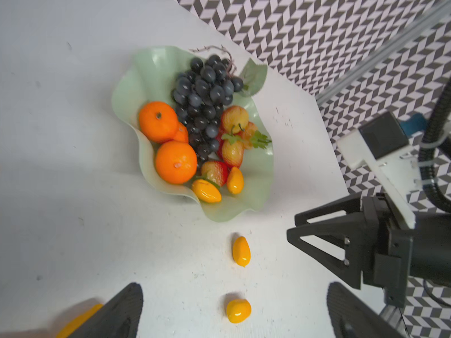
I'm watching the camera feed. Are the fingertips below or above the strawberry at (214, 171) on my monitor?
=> Below.
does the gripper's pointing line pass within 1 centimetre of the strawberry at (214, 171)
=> No.
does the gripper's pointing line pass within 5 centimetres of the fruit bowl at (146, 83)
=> No.
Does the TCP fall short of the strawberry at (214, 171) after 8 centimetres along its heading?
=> Yes.
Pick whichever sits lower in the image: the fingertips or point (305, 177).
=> The fingertips.
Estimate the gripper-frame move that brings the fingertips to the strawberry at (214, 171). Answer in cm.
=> Left 1.2 centimetres, down 2.1 centimetres, forward 17.3 centimetres.
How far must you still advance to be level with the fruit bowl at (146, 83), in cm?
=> 18.3 centimetres.
